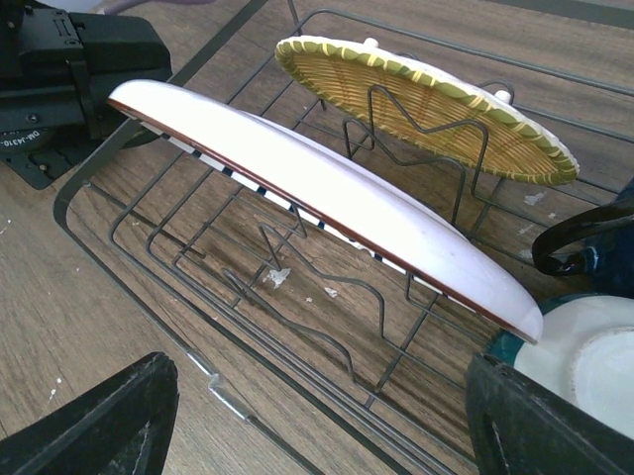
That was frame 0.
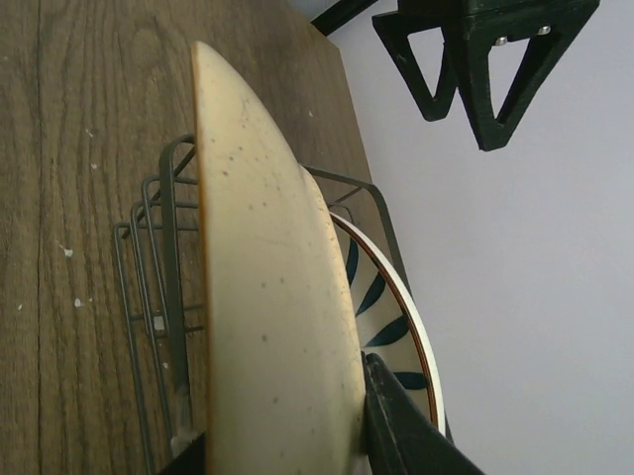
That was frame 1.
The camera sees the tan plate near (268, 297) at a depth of 2.4 in.
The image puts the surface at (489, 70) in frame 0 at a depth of 13.5 in.
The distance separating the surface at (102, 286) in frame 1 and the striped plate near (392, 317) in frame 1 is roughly 7.6 in.
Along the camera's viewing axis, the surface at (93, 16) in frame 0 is 9.3 in out.
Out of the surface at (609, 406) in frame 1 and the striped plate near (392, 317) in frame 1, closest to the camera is the striped plate near (392, 317) in frame 1.
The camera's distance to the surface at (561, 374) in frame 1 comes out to 19.9 in.
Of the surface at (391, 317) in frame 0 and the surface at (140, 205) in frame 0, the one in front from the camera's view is the surface at (391, 317) in frame 0.
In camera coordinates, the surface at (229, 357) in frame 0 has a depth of 10.7 in.
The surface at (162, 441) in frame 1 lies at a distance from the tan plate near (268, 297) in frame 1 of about 10.0 in.
